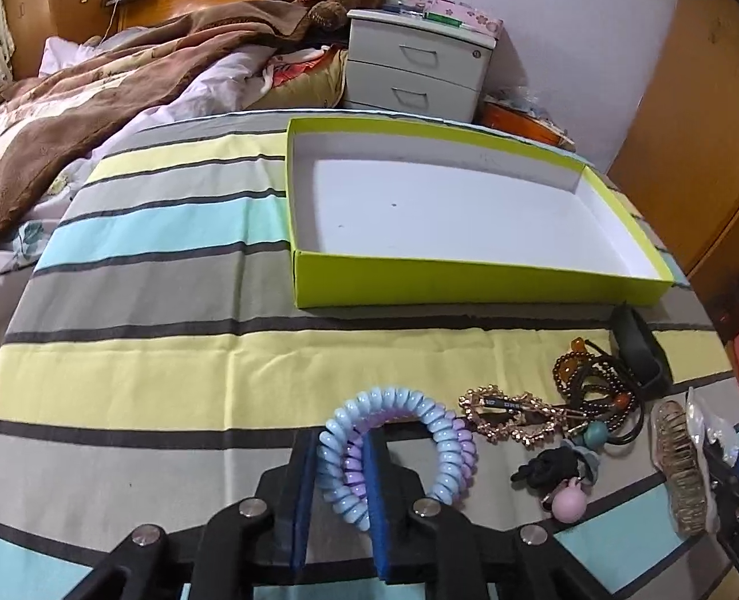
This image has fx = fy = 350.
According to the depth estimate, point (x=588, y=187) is 28.4 cm from the camera.
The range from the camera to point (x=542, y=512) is 11.6 cm.
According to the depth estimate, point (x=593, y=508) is 11.8 cm from the camera.
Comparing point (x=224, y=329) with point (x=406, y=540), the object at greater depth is point (x=224, y=329).
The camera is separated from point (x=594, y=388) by 16.0 cm.
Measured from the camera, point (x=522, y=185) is 28.0 cm away.
